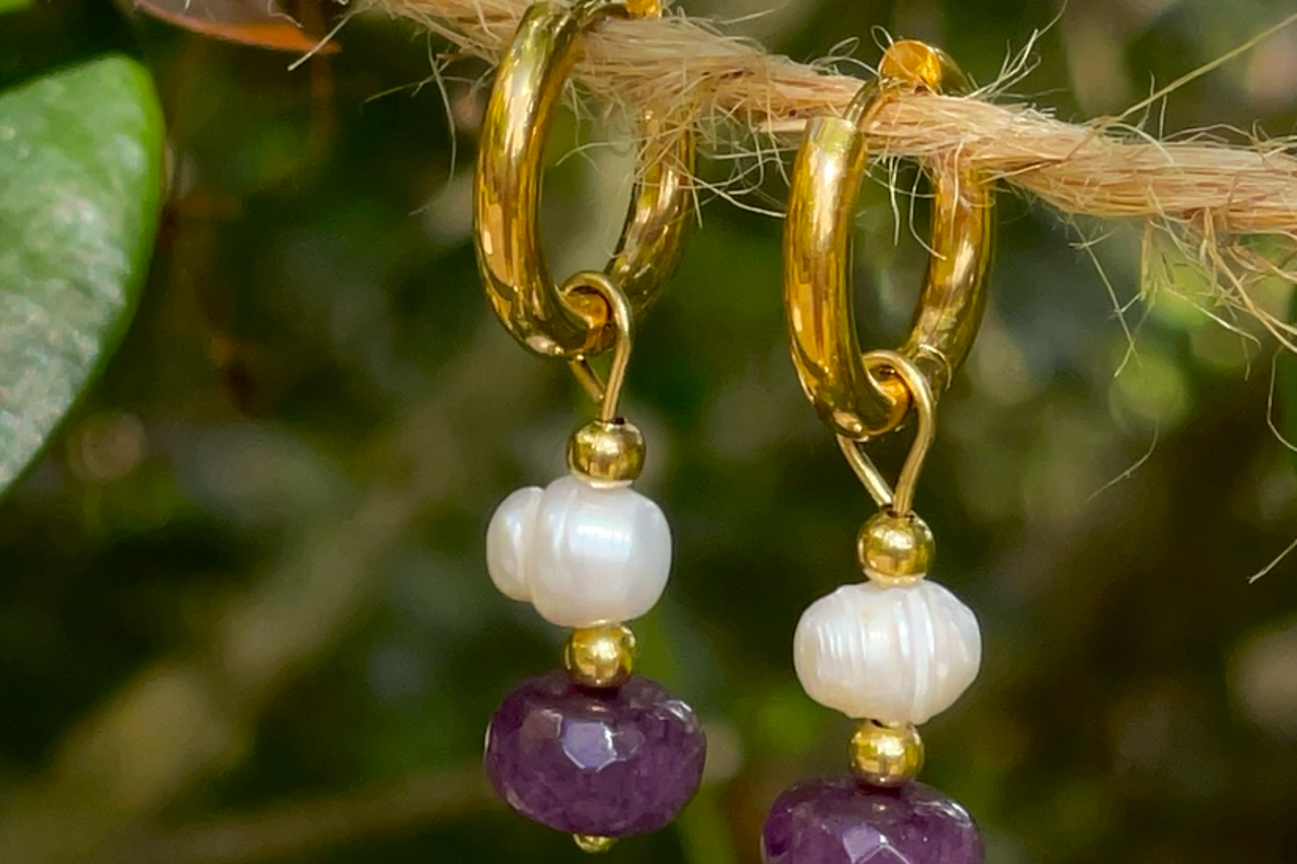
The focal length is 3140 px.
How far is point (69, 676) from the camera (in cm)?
24.4
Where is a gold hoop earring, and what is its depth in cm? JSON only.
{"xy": [893, 606], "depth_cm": 11.9}
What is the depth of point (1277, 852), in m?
0.308
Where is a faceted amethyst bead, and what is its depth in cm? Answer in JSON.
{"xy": [875, 856], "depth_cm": 11.9}
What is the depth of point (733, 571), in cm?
28.4
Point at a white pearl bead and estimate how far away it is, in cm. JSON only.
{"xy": [582, 551], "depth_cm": 12.1}
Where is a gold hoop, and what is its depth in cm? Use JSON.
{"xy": [827, 267], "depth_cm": 11.2}
